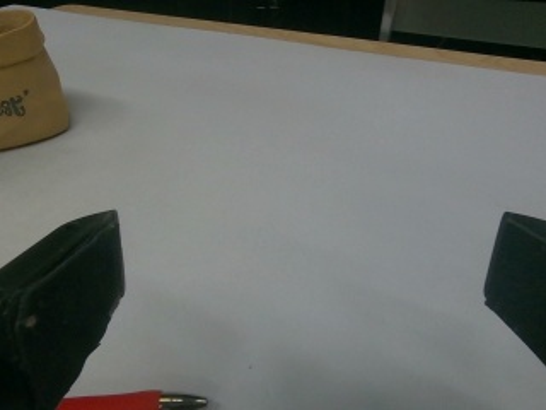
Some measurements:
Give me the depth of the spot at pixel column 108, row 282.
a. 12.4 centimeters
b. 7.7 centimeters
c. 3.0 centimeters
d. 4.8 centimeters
b
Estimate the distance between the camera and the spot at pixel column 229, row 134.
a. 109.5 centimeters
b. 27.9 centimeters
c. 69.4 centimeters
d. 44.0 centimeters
b
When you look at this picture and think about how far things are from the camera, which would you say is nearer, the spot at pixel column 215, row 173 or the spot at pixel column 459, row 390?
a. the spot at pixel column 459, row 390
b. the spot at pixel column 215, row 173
a
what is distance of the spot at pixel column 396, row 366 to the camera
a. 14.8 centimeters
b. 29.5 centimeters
a
